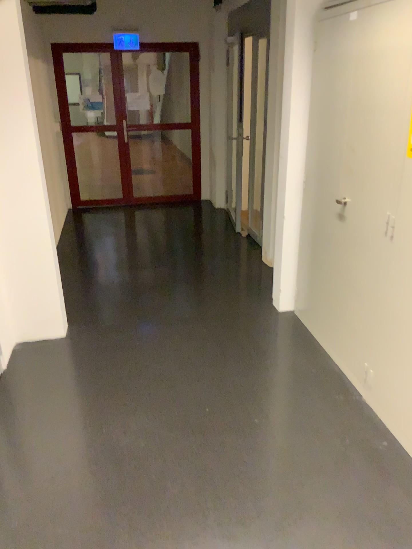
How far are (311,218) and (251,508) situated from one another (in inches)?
67.5

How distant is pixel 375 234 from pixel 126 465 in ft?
5.07

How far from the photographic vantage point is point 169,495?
6.08 ft

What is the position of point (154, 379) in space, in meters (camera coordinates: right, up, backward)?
(-0.29, -0.63, -2.58)

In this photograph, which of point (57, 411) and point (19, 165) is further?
point (19, 165)

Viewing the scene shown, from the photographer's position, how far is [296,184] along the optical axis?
2.92 metres

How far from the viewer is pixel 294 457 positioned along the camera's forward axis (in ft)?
6.67

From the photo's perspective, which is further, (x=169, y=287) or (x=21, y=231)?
(x=169, y=287)

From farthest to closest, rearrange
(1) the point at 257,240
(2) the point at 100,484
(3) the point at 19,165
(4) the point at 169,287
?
(1) the point at 257,240, (4) the point at 169,287, (3) the point at 19,165, (2) the point at 100,484

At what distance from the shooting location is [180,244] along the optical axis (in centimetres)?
479

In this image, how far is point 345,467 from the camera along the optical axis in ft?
6.48

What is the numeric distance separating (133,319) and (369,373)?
1678mm

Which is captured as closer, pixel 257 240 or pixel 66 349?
pixel 66 349

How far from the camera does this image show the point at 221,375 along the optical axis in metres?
2.62

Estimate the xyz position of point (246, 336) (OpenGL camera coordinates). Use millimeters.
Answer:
(278, -455, -3029)

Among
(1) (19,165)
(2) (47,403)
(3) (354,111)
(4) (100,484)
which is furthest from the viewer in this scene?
(1) (19,165)

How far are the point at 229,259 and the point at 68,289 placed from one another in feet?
4.98

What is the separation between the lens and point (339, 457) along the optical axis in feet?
6.66

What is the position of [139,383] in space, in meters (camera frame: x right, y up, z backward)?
(-0.37, -0.65, -2.55)

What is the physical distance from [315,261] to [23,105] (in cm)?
194

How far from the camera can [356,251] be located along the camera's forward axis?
2318 mm

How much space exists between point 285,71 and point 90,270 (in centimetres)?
242

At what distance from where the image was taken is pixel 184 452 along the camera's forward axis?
207cm
